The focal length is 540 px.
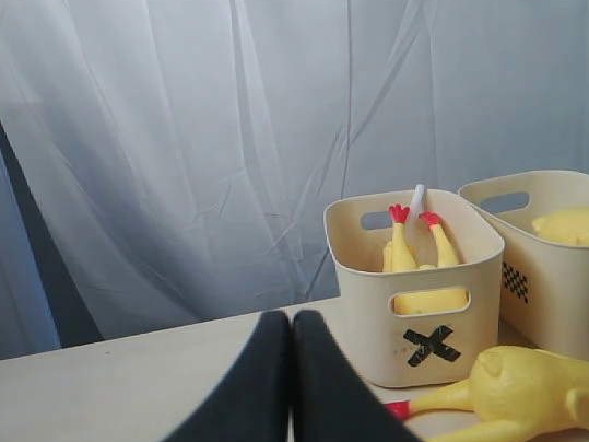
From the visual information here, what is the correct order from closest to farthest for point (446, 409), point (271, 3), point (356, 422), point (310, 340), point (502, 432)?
1. point (356, 422)
2. point (310, 340)
3. point (502, 432)
4. point (446, 409)
5. point (271, 3)

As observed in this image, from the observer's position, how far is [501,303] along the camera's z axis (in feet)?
2.107

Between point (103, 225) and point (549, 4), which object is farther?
point (103, 225)

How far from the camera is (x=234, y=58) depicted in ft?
2.610

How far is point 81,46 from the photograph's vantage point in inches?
31.01

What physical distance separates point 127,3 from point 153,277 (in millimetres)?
469

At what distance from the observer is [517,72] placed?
85.7cm

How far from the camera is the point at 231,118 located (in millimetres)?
831

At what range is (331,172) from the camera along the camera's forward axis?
87.7 centimetres

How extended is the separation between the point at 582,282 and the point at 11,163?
83.8 centimetres

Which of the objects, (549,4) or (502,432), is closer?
(502,432)

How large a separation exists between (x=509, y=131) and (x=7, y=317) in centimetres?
93.7

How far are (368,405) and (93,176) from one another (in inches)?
34.52

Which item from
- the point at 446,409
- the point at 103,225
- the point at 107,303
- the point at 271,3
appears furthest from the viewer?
the point at 107,303

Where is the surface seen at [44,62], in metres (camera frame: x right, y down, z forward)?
(-0.375, -0.237, 0.801)

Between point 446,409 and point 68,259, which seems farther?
point 68,259

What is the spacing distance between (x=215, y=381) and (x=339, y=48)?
0.502 metres

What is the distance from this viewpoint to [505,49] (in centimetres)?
84.1

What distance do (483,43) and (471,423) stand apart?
0.572 meters

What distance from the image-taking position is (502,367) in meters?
0.488

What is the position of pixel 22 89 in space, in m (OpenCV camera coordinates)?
(-0.418, -0.202, 0.823)

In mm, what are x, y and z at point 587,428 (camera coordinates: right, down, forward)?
(257, 182, 487)

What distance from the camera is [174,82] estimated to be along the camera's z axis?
807 mm
